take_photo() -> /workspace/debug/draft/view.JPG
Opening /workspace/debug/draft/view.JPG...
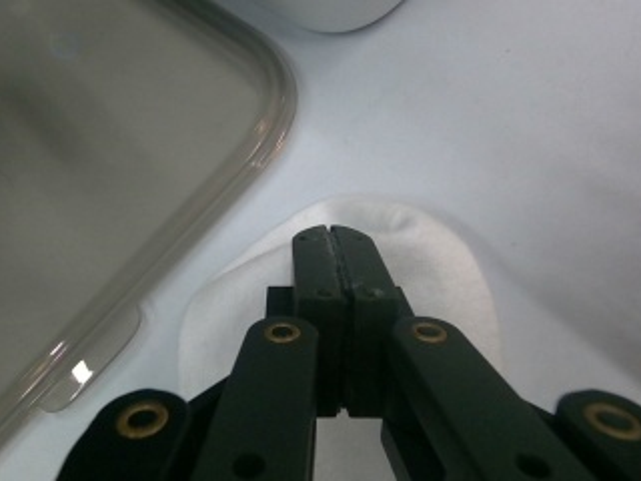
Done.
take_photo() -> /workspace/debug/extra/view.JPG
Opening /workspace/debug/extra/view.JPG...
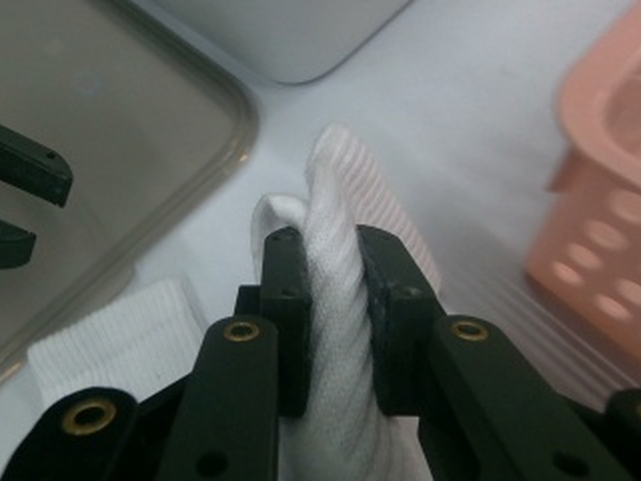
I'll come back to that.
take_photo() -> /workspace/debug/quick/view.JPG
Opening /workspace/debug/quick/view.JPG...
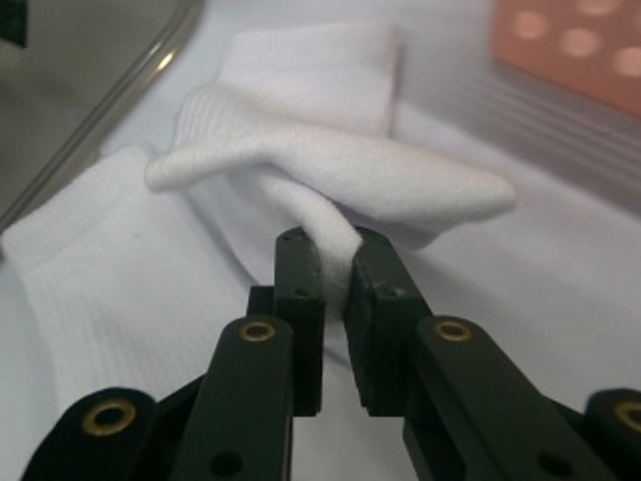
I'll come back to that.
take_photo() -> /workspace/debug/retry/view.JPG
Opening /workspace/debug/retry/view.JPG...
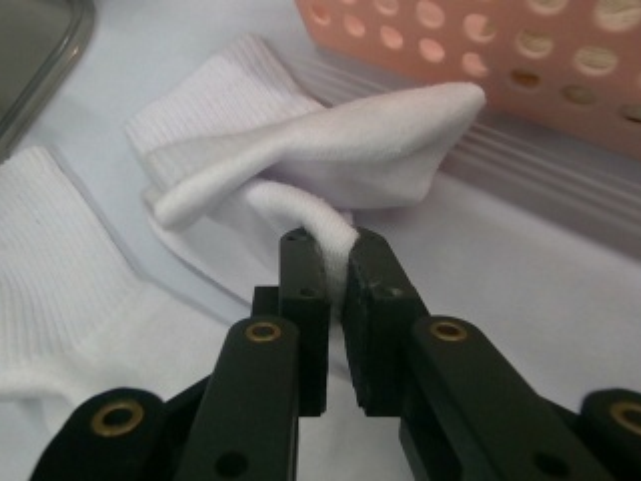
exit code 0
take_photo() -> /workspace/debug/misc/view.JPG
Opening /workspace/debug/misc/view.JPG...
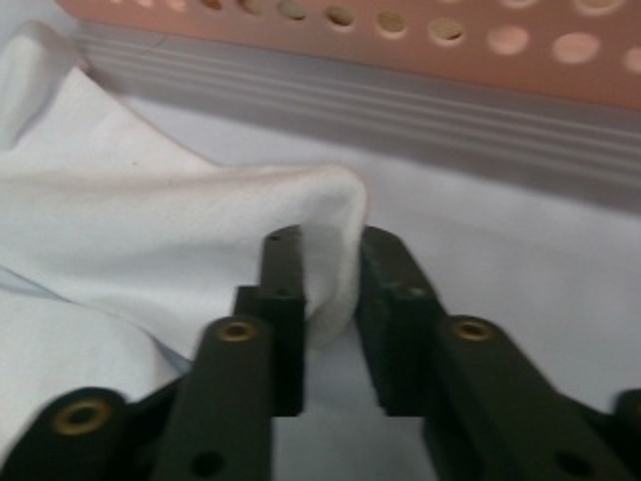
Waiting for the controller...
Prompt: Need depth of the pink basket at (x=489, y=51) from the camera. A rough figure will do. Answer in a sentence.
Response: Judging by eye, the pink basket at (x=489, y=51) is 118mm from the camera.

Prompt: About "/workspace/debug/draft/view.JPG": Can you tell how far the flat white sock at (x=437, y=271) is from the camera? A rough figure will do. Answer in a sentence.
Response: The flat white sock at (x=437, y=271) lies at roughly 102mm from the camera.

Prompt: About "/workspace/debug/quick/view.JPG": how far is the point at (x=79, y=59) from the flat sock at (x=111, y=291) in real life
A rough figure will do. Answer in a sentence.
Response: Taking depth into account, the flat sock at (x=111, y=291) and the point at (x=79, y=59) are 125mm apart.

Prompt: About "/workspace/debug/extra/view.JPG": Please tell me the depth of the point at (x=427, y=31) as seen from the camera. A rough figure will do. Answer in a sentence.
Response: The camera sees the point at (x=427, y=31) at a depth of 219mm.

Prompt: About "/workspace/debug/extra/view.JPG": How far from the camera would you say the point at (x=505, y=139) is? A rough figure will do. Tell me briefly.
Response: The point at (x=505, y=139) lies at roughly 187mm from the camera.

